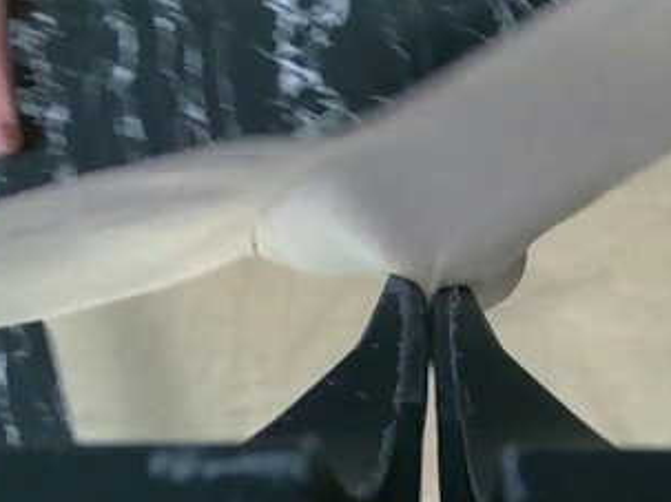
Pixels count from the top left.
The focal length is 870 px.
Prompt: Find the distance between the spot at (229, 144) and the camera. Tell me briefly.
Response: About 58.4 cm.

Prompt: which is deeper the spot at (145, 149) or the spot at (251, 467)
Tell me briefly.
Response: The spot at (145, 149) is further.

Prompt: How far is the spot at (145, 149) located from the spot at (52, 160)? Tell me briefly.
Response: 10.9 cm or so.

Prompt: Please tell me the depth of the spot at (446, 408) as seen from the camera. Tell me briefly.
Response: Approximately 9.2 cm.

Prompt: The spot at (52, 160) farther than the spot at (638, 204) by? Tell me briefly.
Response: It's 28.8 cm farther away.

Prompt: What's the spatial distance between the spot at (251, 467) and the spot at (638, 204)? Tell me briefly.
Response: They're about 41.2 cm apart.

